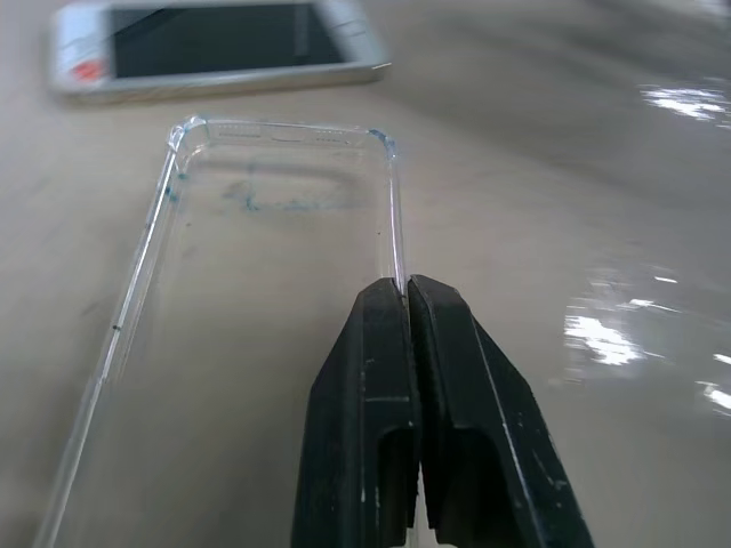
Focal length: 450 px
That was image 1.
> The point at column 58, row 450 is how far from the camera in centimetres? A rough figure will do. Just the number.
9
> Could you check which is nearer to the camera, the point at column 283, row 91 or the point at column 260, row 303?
point at column 260, row 303
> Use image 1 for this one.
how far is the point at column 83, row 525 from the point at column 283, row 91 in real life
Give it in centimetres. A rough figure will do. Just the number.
15
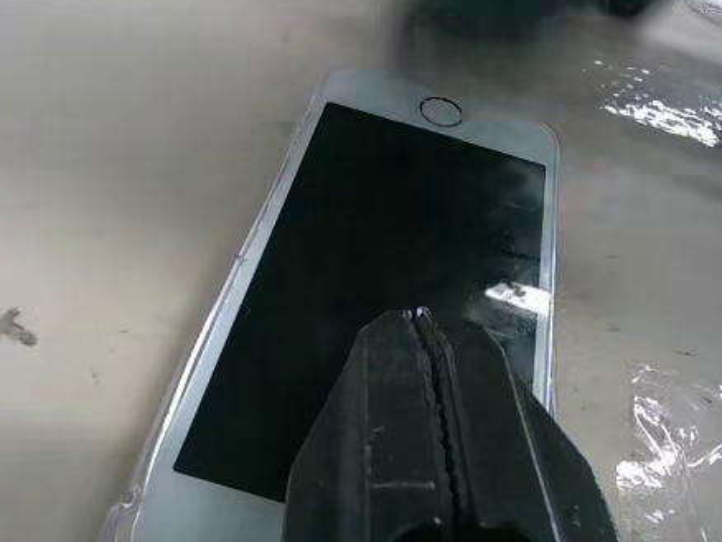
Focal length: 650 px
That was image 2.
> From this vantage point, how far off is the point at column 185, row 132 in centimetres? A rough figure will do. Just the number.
15
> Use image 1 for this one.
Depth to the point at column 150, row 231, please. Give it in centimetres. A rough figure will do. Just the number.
13
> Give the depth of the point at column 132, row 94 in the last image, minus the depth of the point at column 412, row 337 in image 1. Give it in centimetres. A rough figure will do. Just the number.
8
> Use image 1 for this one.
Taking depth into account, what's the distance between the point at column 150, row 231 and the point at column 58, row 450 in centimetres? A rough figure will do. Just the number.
6
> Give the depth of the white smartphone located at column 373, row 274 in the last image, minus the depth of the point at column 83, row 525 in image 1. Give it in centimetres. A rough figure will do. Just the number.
3
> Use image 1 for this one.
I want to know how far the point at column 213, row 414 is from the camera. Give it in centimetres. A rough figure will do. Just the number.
10
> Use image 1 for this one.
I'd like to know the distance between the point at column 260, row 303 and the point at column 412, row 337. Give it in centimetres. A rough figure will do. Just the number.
6
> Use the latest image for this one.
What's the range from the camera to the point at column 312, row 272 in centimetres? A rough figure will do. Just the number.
12
